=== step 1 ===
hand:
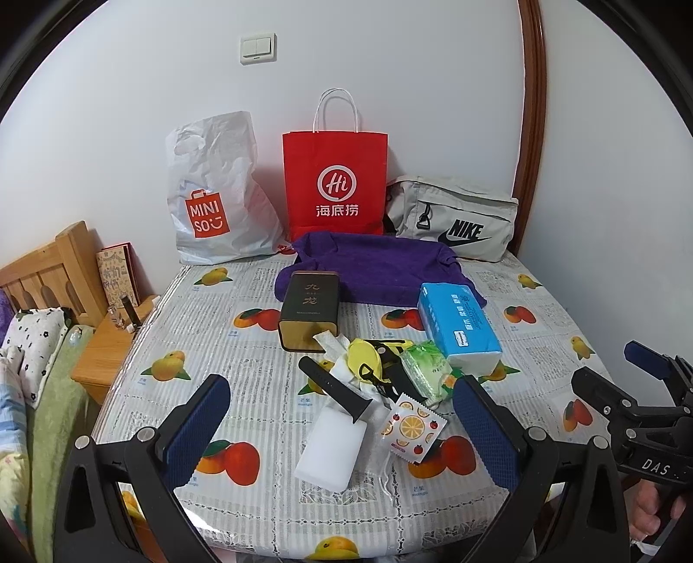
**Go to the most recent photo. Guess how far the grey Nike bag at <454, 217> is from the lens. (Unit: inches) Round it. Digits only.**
22

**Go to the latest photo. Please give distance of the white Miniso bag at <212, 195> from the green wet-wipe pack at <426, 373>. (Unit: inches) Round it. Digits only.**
19

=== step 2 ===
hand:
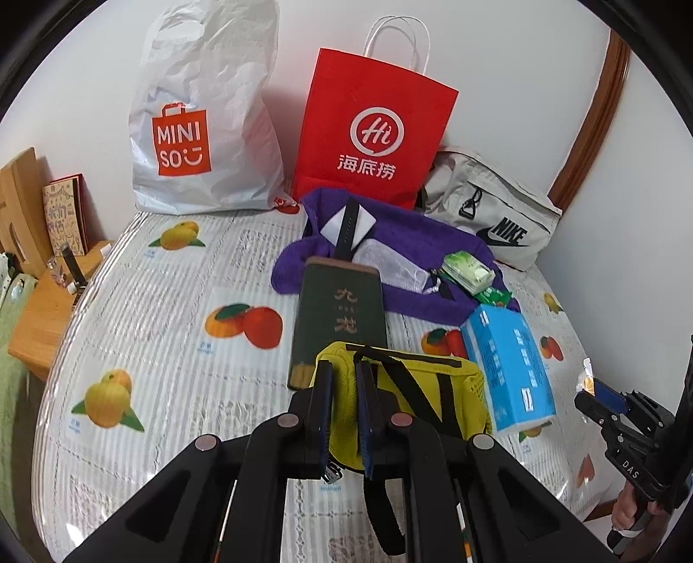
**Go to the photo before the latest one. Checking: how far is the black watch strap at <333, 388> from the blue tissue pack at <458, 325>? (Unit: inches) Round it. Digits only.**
7

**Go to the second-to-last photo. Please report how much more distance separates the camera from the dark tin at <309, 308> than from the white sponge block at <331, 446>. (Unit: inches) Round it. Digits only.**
5

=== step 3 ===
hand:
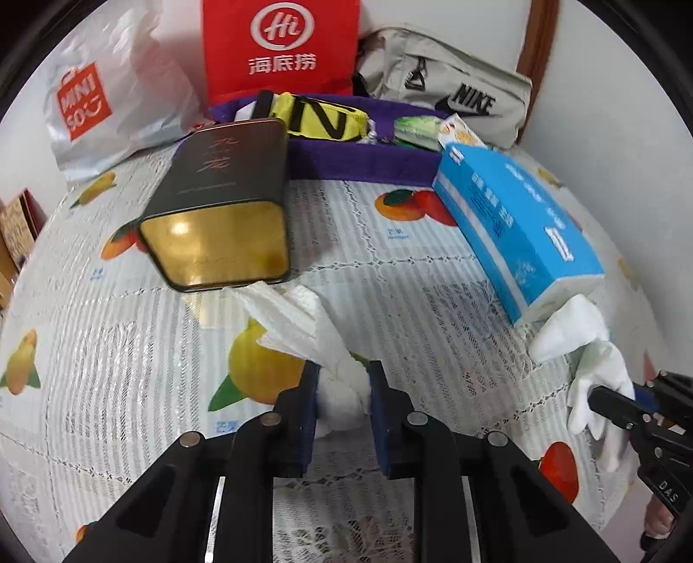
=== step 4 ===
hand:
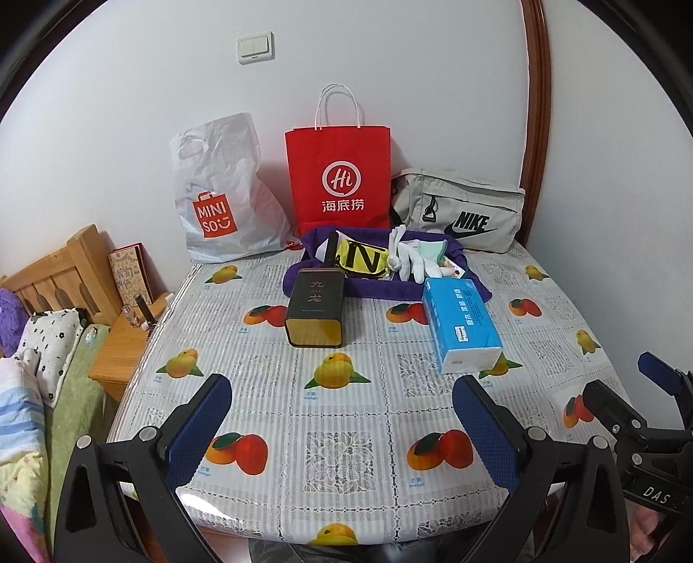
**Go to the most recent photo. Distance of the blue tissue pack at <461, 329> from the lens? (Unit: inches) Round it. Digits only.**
13

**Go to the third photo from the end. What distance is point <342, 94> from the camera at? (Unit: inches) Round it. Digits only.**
12

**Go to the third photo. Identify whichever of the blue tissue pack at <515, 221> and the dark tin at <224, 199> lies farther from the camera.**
blue tissue pack

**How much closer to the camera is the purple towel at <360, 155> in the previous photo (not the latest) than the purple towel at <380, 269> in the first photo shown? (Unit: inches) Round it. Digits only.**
14

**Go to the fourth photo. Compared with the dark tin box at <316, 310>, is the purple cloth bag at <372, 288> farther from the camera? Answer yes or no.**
yes

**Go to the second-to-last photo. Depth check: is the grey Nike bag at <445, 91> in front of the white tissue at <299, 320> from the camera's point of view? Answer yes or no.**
no

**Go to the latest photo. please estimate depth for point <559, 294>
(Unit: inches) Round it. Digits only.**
19

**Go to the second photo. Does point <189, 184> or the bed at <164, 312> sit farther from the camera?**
point <189, 184>

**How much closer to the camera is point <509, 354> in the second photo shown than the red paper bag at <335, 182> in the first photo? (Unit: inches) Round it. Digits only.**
11

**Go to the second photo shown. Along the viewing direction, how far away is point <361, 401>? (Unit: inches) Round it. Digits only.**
4

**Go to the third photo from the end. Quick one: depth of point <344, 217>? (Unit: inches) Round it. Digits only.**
14

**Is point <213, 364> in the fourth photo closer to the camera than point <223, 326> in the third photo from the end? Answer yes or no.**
no

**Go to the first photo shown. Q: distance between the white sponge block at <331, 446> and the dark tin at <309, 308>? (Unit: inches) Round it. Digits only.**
7

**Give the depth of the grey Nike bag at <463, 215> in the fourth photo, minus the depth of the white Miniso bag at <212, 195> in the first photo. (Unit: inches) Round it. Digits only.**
5

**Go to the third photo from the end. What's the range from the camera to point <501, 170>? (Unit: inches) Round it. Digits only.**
15

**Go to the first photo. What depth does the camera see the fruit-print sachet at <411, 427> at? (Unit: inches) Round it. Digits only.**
10

